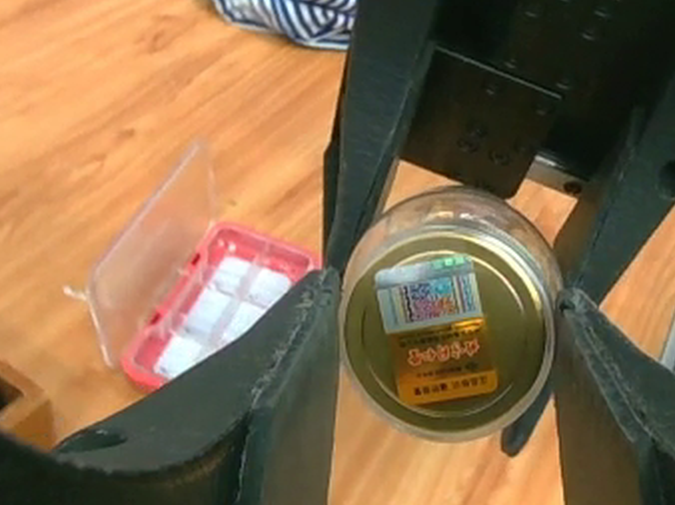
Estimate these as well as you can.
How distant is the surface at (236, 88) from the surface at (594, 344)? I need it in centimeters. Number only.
50.3

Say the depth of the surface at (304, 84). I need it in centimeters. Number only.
59.7

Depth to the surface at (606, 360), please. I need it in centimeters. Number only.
9.9

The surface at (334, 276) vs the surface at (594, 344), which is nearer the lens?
surface at (594, 344)

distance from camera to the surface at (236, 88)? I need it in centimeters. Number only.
58.0

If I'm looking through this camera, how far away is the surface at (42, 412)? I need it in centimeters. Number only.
34.7

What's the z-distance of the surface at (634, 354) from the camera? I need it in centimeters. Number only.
10.2

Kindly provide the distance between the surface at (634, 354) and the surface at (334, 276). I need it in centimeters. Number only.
6.0

